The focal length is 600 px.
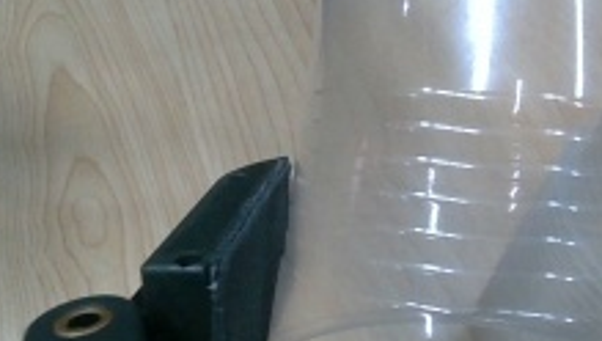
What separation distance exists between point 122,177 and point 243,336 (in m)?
0.20

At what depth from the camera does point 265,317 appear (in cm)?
9.1

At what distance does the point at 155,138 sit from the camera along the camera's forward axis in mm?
278

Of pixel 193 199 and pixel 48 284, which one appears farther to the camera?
pixel 193 199

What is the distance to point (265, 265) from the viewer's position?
3.58 inches

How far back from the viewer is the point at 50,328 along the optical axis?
7.1cm

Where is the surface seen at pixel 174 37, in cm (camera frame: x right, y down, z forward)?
(-6.2, -6.8, 31.9)

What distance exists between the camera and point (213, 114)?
28.8 cm

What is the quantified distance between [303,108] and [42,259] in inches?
4.91

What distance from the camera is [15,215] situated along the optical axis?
0.25m

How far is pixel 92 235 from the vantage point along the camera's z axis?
0.815ft

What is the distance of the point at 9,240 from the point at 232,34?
0.14 meters

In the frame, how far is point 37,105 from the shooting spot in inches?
11.39

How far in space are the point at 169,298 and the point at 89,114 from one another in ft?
0.76

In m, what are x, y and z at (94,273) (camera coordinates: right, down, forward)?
(-0.075, 0.038, 0.238)

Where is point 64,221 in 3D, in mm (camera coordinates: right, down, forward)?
(-90, 20, 252)

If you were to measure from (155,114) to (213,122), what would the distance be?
0.03 m

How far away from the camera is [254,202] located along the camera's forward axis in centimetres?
8.9
